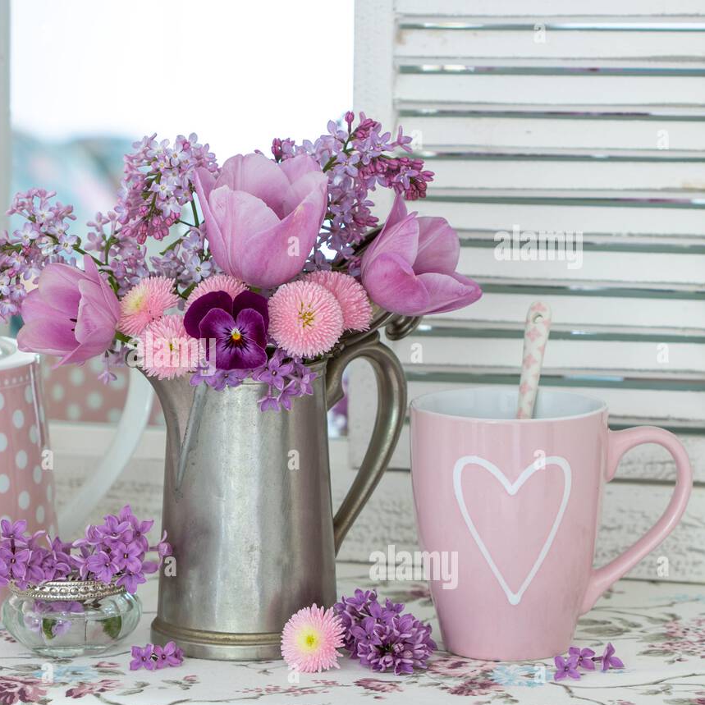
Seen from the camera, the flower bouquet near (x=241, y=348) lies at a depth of 75.8 cm.
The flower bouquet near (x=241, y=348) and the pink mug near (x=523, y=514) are 13.1 cm apart.
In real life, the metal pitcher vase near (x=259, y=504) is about 16.1 cm long.
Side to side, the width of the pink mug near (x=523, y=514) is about 10.8 cm.
